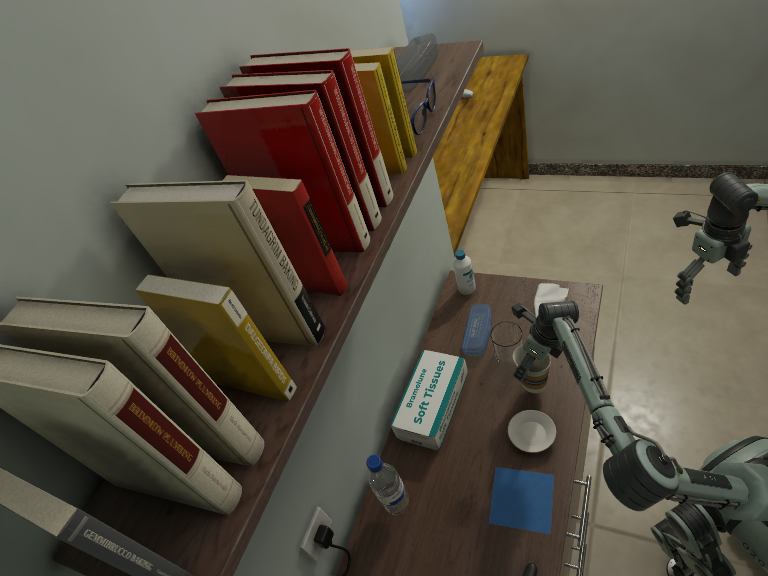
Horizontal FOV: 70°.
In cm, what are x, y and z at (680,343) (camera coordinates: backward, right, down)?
(-229.0, 124.2, 23.2)

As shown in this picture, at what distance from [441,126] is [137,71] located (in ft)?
1.67

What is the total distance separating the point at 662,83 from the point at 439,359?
2044mm

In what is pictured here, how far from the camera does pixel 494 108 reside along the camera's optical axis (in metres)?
2.45

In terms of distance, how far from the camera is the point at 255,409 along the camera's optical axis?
642 millimetres

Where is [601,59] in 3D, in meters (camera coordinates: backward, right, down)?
(-2.622, 1.043, -1.096)

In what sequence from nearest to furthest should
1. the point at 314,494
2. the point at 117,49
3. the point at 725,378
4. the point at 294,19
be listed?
1. the point at 117,49
2. the point at 294,19
3. the point at 314,494
4. the point at 725,378

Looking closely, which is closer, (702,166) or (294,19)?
(294,19)

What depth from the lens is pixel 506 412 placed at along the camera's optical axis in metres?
1.35

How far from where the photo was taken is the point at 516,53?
107.95 inches

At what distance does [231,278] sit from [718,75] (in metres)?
2.71

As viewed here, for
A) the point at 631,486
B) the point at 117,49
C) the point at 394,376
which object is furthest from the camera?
the point at 394,376

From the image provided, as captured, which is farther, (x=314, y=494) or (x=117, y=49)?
(x=314, y=494)

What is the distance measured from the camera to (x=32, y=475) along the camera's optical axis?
0.55 metres

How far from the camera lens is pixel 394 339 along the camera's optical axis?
1.39m

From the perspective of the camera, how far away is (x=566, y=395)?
4.391 feet

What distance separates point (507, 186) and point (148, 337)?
3.01 m

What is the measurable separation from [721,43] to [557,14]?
28.19 inches

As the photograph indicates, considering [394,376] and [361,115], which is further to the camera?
[394,376]

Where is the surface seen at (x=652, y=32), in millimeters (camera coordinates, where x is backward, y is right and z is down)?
(-2457, 1206, -1148)

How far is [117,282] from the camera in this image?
0.62 m

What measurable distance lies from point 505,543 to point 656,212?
87.39 inches

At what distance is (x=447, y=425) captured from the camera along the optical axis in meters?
1.34
